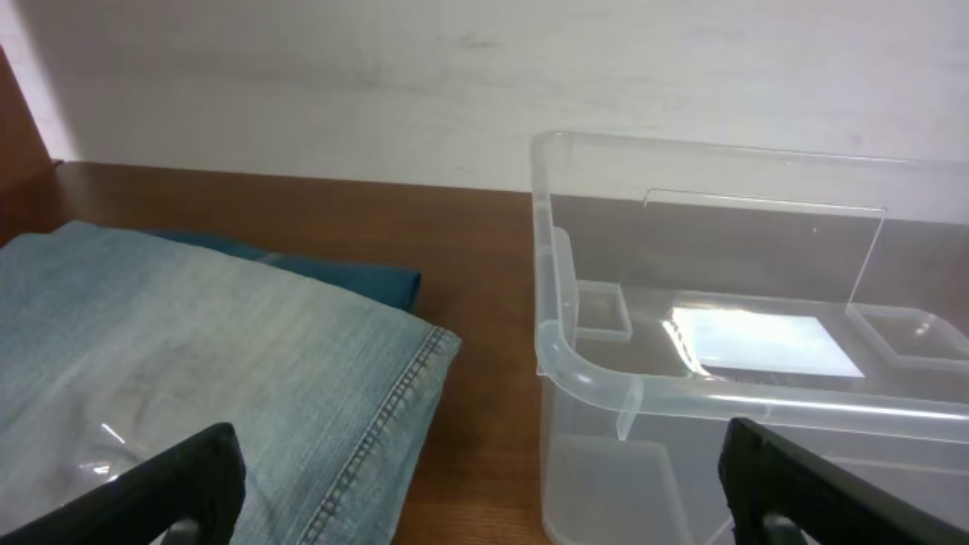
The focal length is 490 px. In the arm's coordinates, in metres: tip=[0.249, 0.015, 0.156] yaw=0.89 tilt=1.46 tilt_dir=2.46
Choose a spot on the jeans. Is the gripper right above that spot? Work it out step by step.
Jeans: at (199, 380)
Going straight down, the gripper lands: below the picture
Gap right in the picture ~ -0.127 m
Gap up in the picture ~ 0.103 m
Picture right, in the arm's axes = (cos(yaw), sin(yaw)) = (cos(0.89), sin(0.89)) = (0.629, 0.777)
Picture up, in the arm's axes = (-sin(yaw), cos(yaw)) = (-0.777, 0.629)
Move = gap right * picture right + gap up * picture up = -0.127 * (0.629, 0.777) + 0.103 * (-0.777, 0.629) = (-0.160, -0.034) m
Goal = tip + move = (0.249, 0.015) + (-0.160, -0.034) = (0.089, -0.019) m
Length of the move = sqrt((-0.160)**2 + (-0.034)**2) = 0.164 m
Lined up (within 0.02 m)? 0.164 >= 0.02, so no
